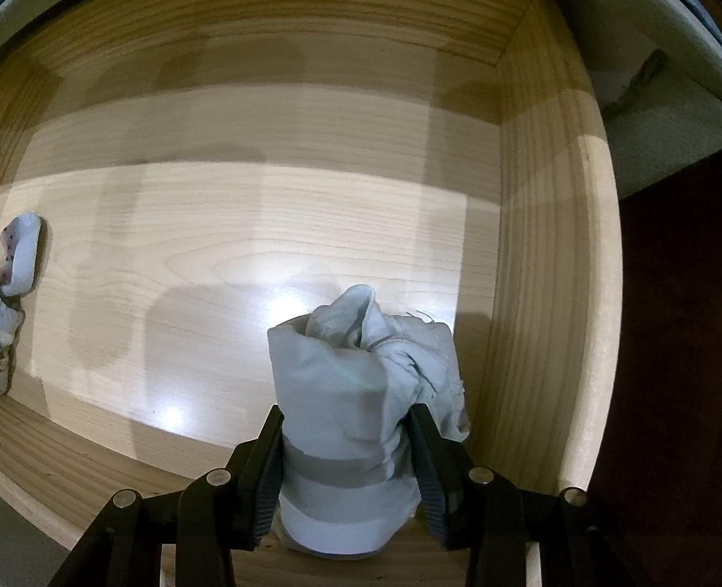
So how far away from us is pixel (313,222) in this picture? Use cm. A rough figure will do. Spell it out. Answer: twenty-five centimetres
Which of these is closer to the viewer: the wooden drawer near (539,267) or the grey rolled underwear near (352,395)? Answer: the grey rolled underwear
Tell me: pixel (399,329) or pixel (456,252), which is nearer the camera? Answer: pixel (399,329)
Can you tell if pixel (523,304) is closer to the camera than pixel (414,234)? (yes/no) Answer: yes
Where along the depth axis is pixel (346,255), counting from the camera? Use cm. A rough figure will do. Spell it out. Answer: twenty-five centimetres
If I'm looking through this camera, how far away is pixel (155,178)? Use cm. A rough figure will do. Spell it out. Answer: twenty-four centimetres
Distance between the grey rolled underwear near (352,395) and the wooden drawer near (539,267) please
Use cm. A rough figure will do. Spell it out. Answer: sixteen centimetres
